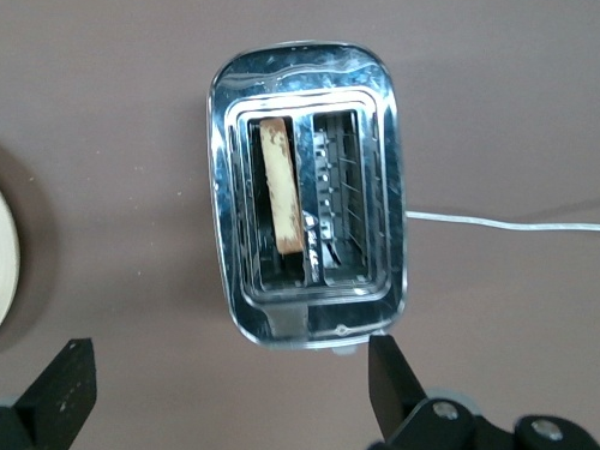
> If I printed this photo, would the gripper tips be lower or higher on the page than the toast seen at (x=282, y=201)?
lower
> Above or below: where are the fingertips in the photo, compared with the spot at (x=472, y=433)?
above
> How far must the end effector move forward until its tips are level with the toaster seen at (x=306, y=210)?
8.4 in
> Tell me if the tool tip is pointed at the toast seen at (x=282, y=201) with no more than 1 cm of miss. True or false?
false
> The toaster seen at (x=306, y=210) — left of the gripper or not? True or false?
false
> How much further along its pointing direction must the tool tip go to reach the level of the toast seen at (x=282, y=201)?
8.1 in
